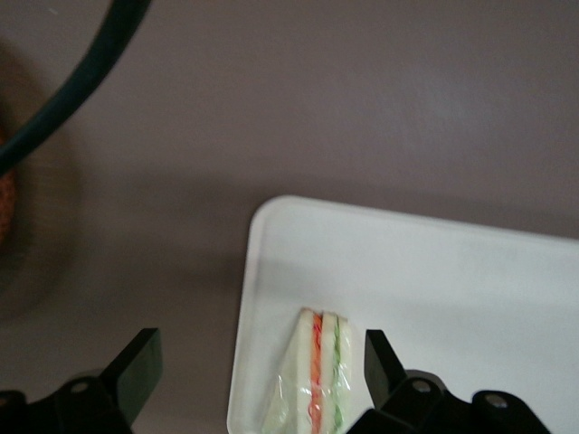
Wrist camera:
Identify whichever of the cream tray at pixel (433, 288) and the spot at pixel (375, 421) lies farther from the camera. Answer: the cream tray at pixel (433, 288)
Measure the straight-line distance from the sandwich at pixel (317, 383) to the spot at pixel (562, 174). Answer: 0.269 meters
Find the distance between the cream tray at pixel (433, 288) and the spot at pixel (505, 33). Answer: 0.216 meters
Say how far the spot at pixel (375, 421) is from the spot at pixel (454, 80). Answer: 0.279 meters
